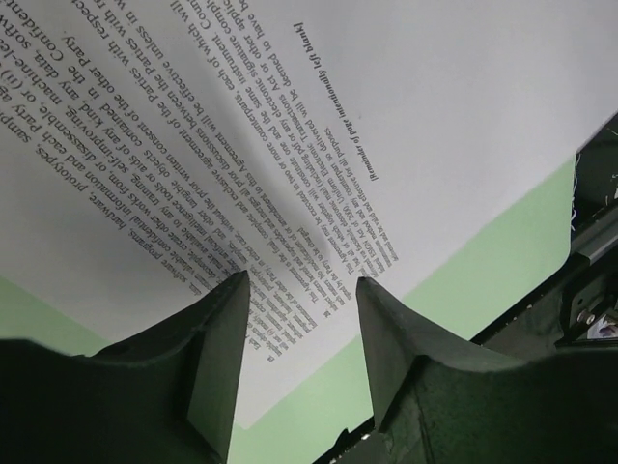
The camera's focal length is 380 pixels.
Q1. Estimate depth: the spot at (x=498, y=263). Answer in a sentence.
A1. The spot at (x=498, y=263) sits 24.1 centimeters from the camera.

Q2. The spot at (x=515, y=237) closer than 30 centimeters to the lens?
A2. yep

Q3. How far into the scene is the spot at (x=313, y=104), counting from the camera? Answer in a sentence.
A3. The estimated depth of the spot at (x=313, y=104) from the camera is 13.7 centimeters.

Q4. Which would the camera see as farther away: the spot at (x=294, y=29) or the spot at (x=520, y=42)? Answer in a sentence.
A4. Depth comparison of the spot at (x=294, y=29) and the spot at (x=520, y=42): the farther is the spot at (x=520, y=42).

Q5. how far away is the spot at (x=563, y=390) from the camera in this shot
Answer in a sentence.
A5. The camera depth at the spot at (x=563, y=390) is 3.7 centimeters.

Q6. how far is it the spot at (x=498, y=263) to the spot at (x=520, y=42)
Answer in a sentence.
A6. Taking depth into account, the spot at (x=498, y=263) and the spot at (x=520, y=42) are 13.0 centimeters apart.

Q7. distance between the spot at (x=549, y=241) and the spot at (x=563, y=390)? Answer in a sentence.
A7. A string stretched from the spot at (x=549, y=241) to the spot at (x=563, y=390) would measure 26.5 centimeters.

